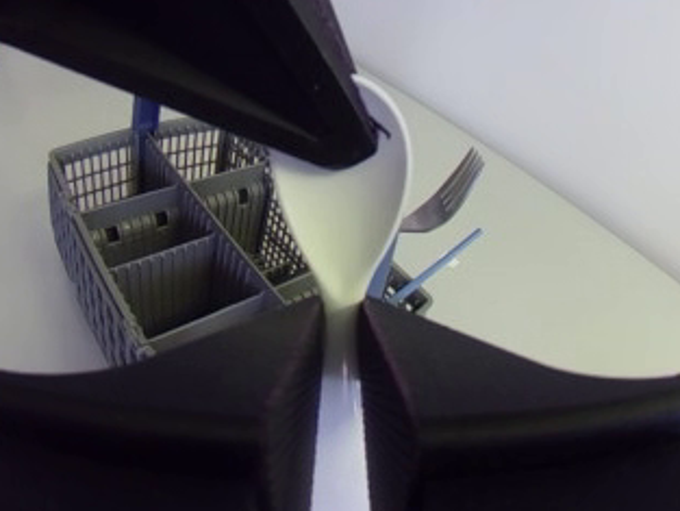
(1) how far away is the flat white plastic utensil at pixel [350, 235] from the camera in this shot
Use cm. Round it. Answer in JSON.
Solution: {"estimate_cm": 10}
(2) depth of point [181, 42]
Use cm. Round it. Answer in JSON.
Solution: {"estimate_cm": 7}
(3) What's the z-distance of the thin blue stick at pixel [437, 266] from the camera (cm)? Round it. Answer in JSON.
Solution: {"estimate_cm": 27}
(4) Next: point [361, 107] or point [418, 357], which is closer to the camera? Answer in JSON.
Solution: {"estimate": "point [418, 357]"}
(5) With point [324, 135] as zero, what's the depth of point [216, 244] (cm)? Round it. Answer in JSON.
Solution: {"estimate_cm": 20}
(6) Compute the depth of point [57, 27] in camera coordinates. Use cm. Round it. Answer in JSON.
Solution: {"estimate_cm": 6}
